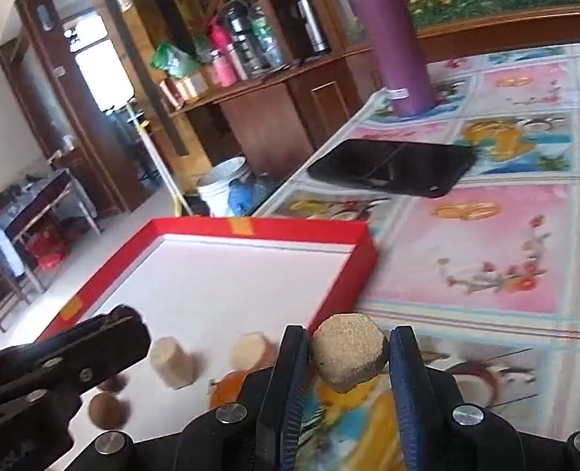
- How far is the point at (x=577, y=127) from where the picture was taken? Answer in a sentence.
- The z-distance from the camera to the point at (x=577, y=127) is 304 mm.
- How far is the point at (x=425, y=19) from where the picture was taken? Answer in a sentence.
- The z-distance from the camera to the point at (x=425, y=19) is 1183 mm.
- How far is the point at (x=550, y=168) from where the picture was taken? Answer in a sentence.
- The z-distance from the camera to the point at (x=550, y=168) is 273 mm.
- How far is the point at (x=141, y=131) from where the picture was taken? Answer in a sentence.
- The z-distance from the camera to the point at (x=141, y=131) is 2213 mm.
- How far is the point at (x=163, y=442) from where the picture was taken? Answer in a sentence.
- The z-distance from the camera to the point at (x=163, y=442) is 76 mm.
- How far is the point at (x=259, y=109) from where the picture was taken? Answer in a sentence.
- The z-distance from the camera to the point at (x=259, y=109) is 1624 mm.
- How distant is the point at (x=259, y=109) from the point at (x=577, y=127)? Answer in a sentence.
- Measured in 3D, the distance from the point at (x=577, y=127) to the point at (x=259, y=109) is 1444 mm.
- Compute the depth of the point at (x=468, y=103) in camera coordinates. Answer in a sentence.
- Relative to the camera, the point at (x=468, y=103) sits at a depth of 454 mm.
